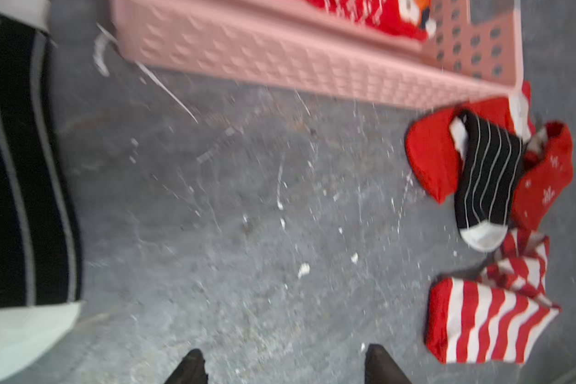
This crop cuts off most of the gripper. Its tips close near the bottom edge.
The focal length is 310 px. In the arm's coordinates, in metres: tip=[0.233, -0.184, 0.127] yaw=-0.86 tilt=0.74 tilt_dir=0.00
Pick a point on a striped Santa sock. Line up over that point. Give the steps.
Striped Santa sock: at (492, 314)
Going straight down, the gripper lands at: (191, 292)
Error right in the image ≈ 0.304 m
Error up in the image ≈ -0.050 m
Image right, in the arm's axes = (cos(yaw), sin(yaw)) = (cos(-0.86), sin(-0.86)) = (0.652, -0.758)
Image up, in the arm's axes = (-sin(yaw), cos(yaw)) = (0.758, 0.652)
Move = error right × image right + error up × image up = 0.304 × (0.652, -0.758) + (-0.050) × (0.758, 0.652) = (0.160, -0.263) m
Target = tip + move = (0.233, -0.184) + (0.160, -0.263) = (0.393, -0.447) m
Distance to move = √(0.160² + (-0.263)²) = 0.308 m
Lined up before moving (within 0.02 m)? 0.308 ≥ 0.02, so no
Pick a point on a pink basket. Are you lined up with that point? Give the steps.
Pink basket: at (196, 19)
Going straight down, the gripper lands at: (191, 292)
Error right in the image ≈ -0.020 m
Error up in the image ≈ 0.121 m
Image right, in the arm's axes = (cos(yaw), sin(yaw)) = (cos(-0.86), sin(-0.86)) = (0.652, -0.758)
Image up, in the arm's axes = (-sin(yaw), cos(yaw)) = (0.758, 0.652)
Move = error right × image right + error up × image up = -0.020 × (0.652, -0.758) + 0.121 × (0.758, 0.652) = (0.079, 0.094) m
Target = tip + move = (0.233, -0.184) + (0.079, 0.094) = (0.312, -0.090) m
Distance to move = √(0.079² + 0.094²) = 0.123 m
Lined up (within 0.02 m)? 0.123 ≥ 0.02, so no
